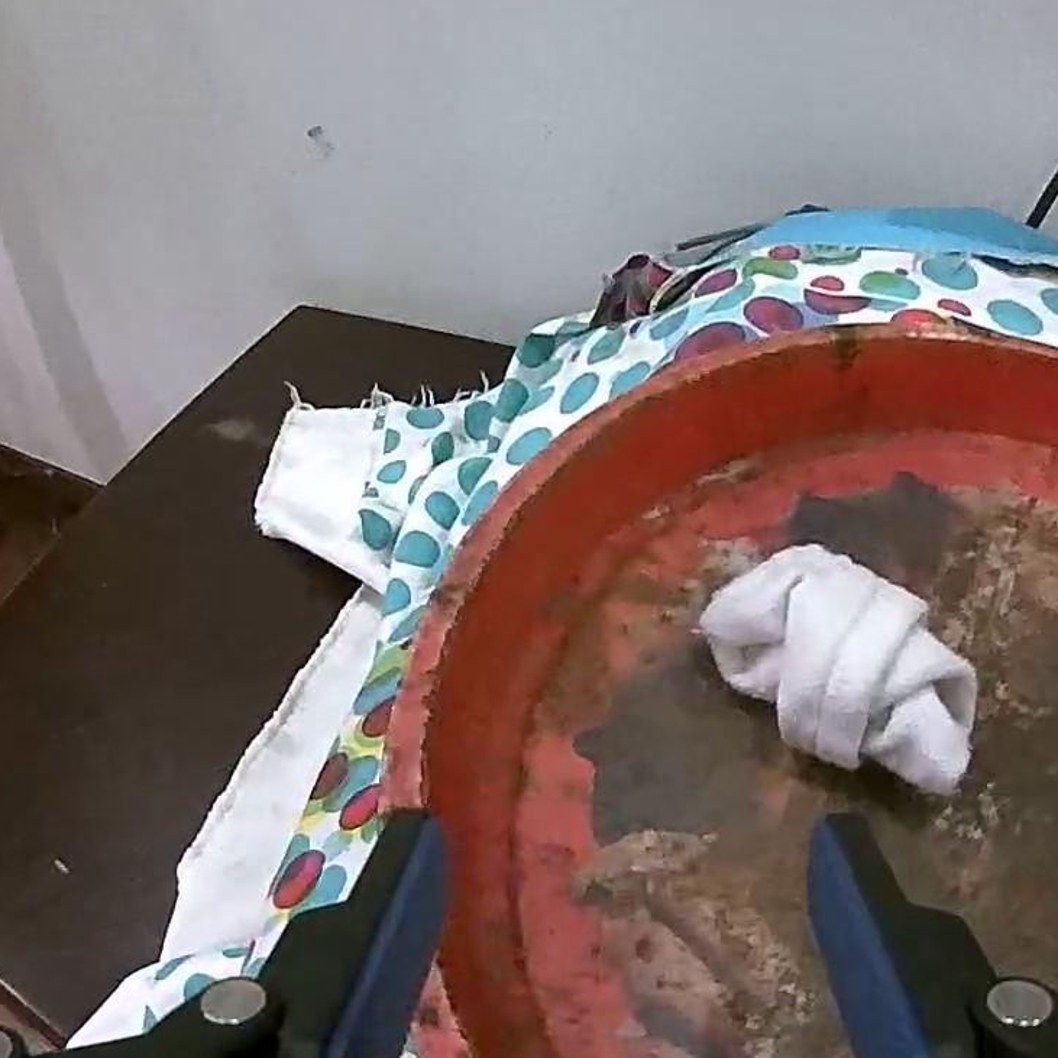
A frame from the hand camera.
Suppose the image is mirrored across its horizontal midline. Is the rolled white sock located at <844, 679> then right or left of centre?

right

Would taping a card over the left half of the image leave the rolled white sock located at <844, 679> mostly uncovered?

yes

